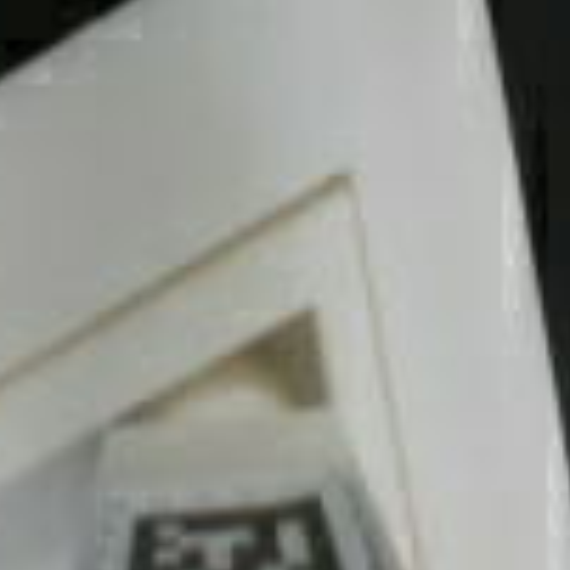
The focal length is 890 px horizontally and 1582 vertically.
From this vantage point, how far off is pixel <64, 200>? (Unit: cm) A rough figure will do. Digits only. 11
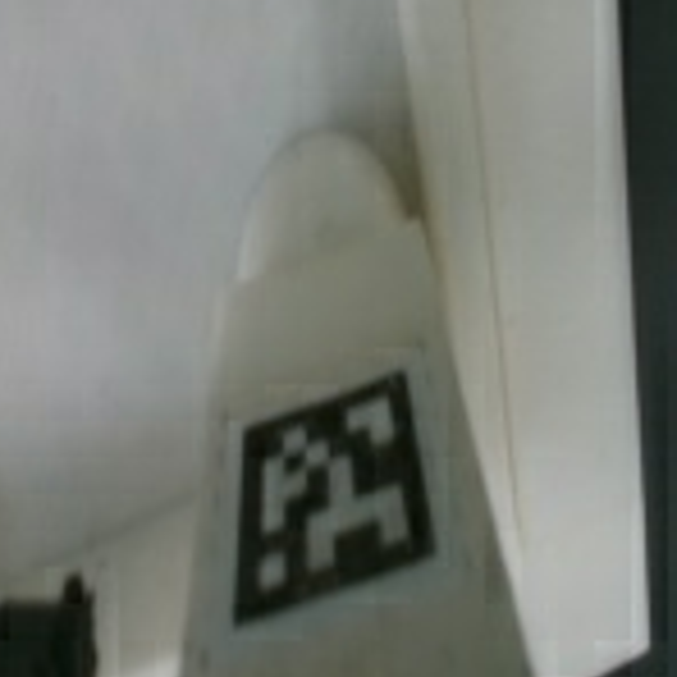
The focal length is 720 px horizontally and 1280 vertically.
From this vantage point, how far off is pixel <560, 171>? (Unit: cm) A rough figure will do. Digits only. 11
